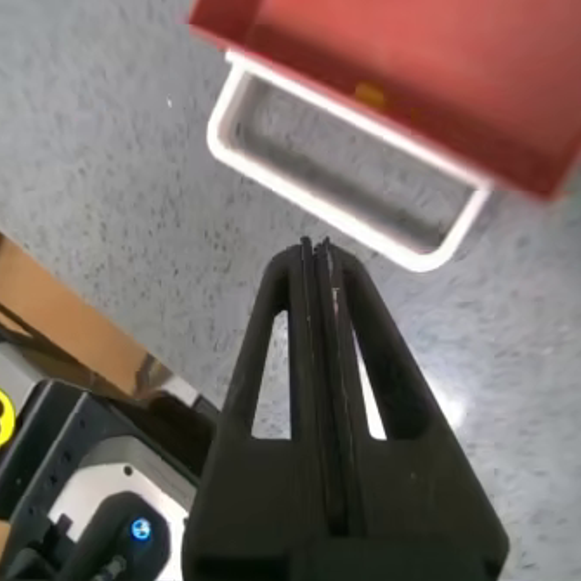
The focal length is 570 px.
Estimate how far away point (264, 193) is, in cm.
34.3
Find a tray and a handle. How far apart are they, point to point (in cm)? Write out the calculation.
Tray: at (474, 63), depth ~ 29.2 cm
Handle: at (255, 167), depth ~ 30.2 cm
Difference in the image plane ~ 12.5 cm
Depth difference = 30.2 - 29.2 = 1.0 cm
Total distance = sqrt(difference in the image plane**2 + depth difference**2) = sqrt(12.5**2 + 1.0**2) = 12.5 cm
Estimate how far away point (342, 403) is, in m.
0.09
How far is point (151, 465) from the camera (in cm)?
43.6
